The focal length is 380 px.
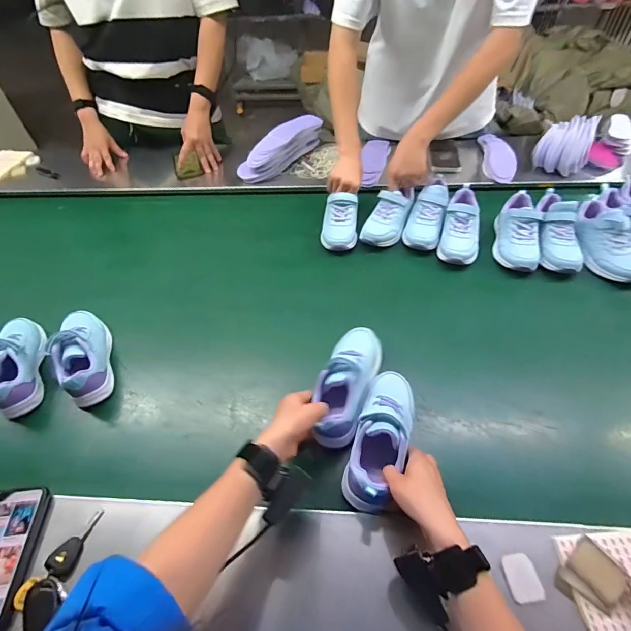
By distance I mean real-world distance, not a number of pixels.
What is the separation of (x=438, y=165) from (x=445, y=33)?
0.290 metres

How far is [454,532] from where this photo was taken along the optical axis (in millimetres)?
401

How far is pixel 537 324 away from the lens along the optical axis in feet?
2.750

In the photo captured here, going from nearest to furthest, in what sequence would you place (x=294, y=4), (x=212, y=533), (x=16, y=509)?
1. (x=212, y=533)
2. (x=16, y=509)
3. (x=294, y=4)

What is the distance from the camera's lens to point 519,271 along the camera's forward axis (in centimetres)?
77.1

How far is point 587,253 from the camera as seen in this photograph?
0.770 meters

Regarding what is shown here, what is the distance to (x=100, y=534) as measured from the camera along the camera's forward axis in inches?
19.91

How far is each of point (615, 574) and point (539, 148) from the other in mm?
899

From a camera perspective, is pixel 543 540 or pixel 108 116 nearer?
pixel 543 540

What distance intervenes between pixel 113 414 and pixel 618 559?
0.755 meters

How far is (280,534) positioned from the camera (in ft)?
1.756

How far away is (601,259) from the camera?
2.466 feet

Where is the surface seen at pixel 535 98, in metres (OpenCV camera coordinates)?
(1.065, -1.050, 1.842)

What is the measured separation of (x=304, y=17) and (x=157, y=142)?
1836 mm

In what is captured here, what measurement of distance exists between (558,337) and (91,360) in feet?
3.018

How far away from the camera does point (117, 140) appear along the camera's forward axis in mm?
1087

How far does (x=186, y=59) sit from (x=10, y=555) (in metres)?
1.087

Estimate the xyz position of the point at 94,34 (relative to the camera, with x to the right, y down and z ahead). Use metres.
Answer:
(-0.526, -0.669, 0.904)

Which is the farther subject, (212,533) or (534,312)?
(534,312)

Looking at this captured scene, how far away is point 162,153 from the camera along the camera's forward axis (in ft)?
3.811

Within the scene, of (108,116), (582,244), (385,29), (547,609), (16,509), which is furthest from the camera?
(108,116)

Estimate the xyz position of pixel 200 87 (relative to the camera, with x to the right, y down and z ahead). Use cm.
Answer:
(-29.3, -58.4, 97.3)

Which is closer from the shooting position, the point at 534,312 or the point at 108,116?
the point at 534,312
